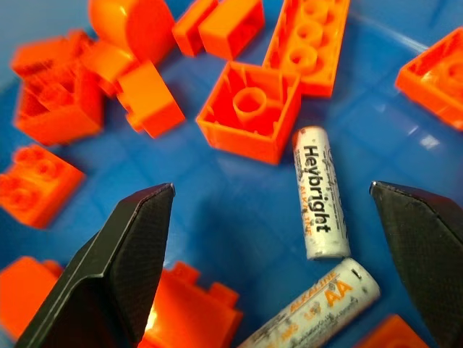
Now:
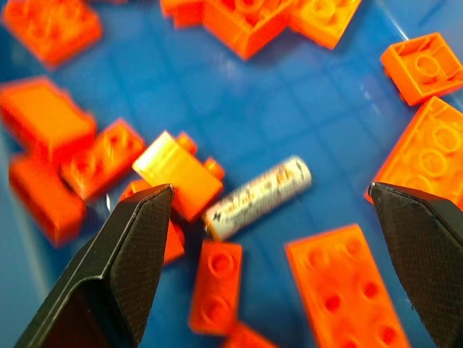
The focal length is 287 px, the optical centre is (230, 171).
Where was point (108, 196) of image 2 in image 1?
out of view
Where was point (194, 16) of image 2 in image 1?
[166, 121]
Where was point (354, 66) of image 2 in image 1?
[366, 103]
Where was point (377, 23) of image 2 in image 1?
[376, 44]
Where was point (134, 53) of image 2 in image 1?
[117, 183]
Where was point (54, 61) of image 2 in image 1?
[41, 222]
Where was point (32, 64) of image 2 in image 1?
[22, 232]
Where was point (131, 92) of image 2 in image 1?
hidden
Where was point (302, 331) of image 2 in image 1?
out of view
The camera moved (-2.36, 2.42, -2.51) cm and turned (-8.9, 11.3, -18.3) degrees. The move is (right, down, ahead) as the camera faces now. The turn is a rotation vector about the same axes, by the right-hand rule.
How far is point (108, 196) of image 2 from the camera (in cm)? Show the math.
In image 1: out of view, so can't triangulate
Depth by eye ≈ 11.1 cm
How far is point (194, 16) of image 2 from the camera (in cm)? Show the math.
In image 1: (166, 121)
Lens distortion: small
Without the rotation = (166, 121) rotated by (8.9, -11.3, 18.3) degrees = (129, 40)
Shift in x = 129 - 194 = -65 px
Pixels from centre = 129 - 230 = -101 px
Depth = (focal length × move right - pixels from centre × move ahead) / shift = (287 × (-2.36) - (-101) × (-2.51)) / (-65) = (-677.32 - 253.51) / (-65) = -930.83 / (-65) = 14.3 cm
